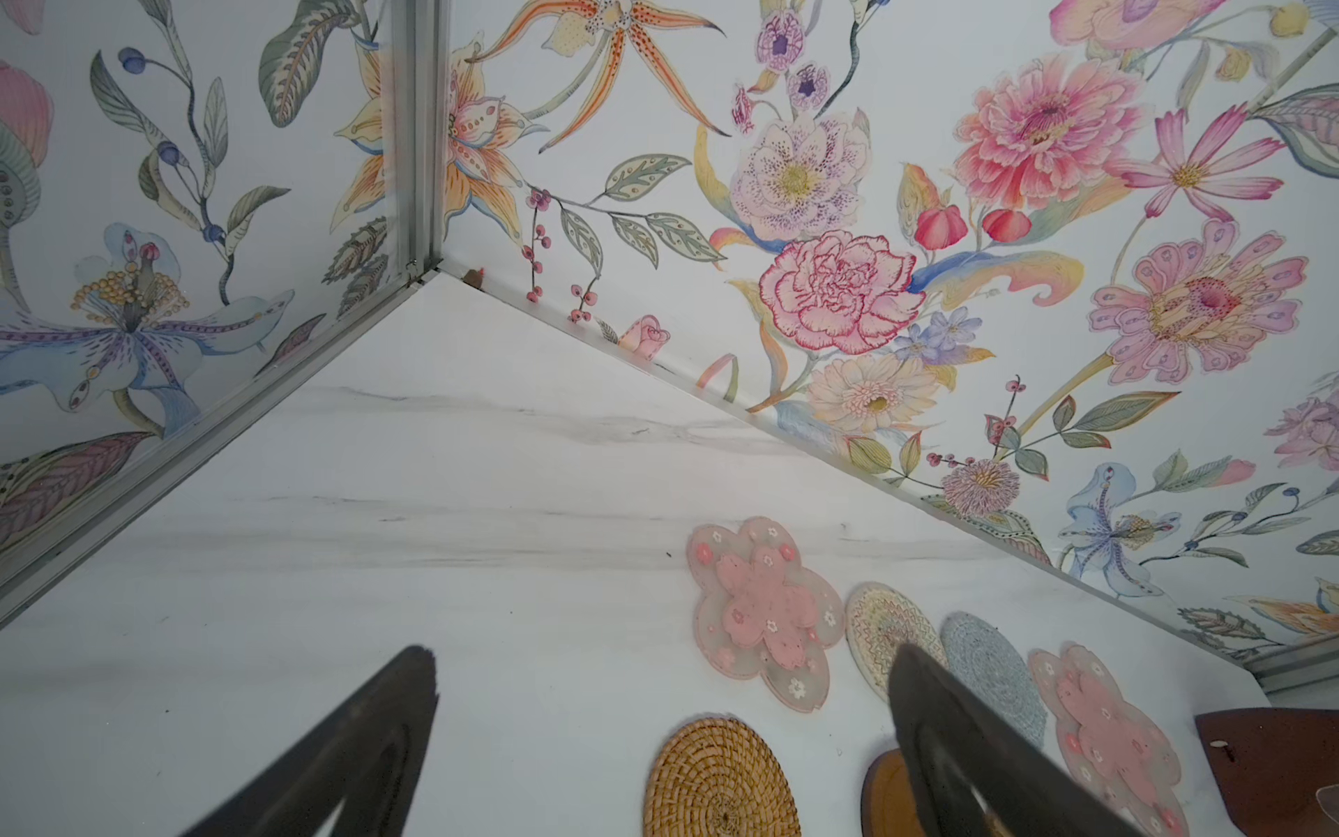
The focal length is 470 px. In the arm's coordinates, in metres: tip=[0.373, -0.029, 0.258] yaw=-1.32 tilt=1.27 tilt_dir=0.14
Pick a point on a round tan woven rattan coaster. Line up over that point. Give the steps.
Round tan woven rattan coaster: at (718, 789)
Going straight down, the gripper lands at: (502, 827)
Error right in the image: about 0.131 m
Error up in the image: about 0.020 m
Image right, in the arm's axes = (cos(yaw), sin(yaw)) = (cos(-1.32), sin(-1.32)) = (0.248, -0.969)
Image up, in the arm's axes = (-sin(yaw), cos(yaw)) = (0.969, 0.248)
Move = error right * image right + error up * image up = 0.131 * (0.248, -0.969) + 0.020 * (0.969, 0.248) = (0.052, -0.122) m
Target = tip + move = (0.373, -0.029) + (0.052, -0.122) = (0.425, -0.151) m
Length of the move = sqrt(0.052^2 + (-0.122)^2) = 0.133 m
Lined up before the move (within 0.02 m)? 0.133 >= 0.02, so no
